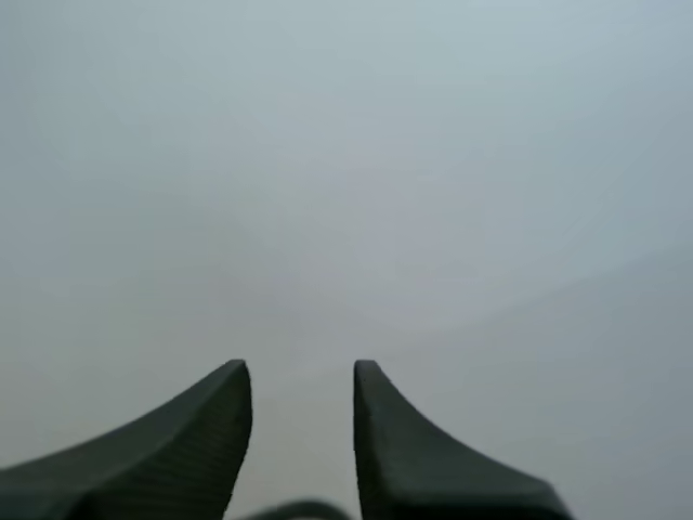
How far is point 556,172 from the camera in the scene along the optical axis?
0.854 ft

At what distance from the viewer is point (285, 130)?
270 millimetres

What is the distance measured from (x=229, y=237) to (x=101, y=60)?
0.457ft

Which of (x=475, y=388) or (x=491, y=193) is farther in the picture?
(x=475, y=388)

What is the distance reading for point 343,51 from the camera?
0.834 feet

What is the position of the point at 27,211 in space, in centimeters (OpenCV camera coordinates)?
(-23.5, -3.8, 30.4)

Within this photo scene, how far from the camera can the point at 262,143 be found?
0.27 m

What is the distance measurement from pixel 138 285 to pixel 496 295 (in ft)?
0.85

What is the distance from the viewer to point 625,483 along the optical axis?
319 mm

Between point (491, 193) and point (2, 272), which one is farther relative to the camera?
point (2, 272)

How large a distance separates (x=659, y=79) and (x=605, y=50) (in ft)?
0.12

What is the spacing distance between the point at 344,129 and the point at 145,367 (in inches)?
9.53

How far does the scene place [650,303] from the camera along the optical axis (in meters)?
0.28

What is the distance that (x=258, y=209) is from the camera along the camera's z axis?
28.6cm

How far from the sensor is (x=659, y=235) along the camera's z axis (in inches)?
10.32

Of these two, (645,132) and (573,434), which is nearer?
(645,132)

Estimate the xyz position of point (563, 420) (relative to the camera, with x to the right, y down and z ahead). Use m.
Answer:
(0.159, 0.116, 0.308)

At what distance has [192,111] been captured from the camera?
27.2cm

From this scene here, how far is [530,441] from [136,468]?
0.33 m

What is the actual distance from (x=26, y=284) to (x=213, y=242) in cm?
16.0

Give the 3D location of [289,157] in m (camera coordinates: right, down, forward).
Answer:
(-0.039, -0.070, 0.274)
